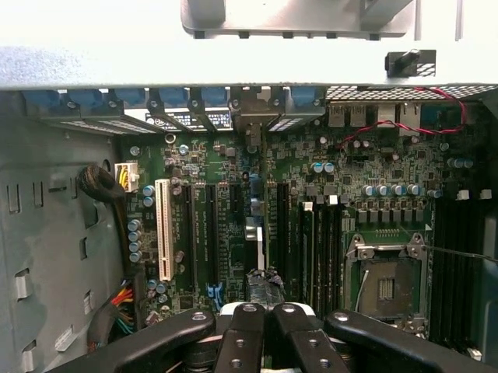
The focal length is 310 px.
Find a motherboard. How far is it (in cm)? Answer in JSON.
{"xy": [327, 211], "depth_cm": 26.6}
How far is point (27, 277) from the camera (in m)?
0.151
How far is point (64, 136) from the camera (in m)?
0.187
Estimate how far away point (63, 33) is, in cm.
26.1
